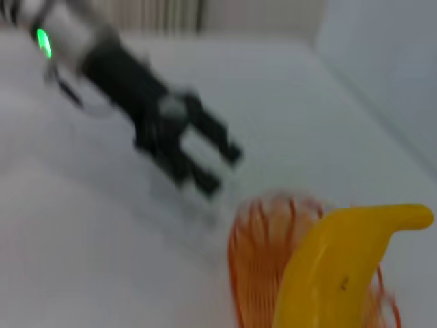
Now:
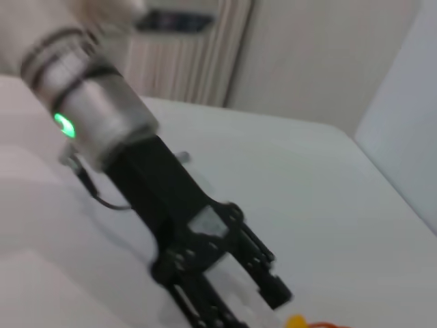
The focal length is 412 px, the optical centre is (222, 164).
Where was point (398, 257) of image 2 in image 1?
[352, 155]
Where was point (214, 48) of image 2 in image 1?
out of view
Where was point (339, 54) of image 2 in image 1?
out of view
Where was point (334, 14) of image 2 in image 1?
out of view
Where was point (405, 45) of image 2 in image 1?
out of view
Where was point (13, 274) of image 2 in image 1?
[31, 197]
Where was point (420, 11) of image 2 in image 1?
out of view
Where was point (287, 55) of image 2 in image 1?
out of view
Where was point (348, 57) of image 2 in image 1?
out of view
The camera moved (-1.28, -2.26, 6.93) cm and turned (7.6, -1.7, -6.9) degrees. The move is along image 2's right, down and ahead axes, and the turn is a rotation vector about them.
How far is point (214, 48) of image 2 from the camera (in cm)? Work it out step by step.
Same point in image 1: out of view, so can't triangulate
Depth by eye ≈ 217.7 cm
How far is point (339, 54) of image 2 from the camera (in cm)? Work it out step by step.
Same point in image 1: out of view, so can't triangulate
Depth by eye ≈ 118.7 cm
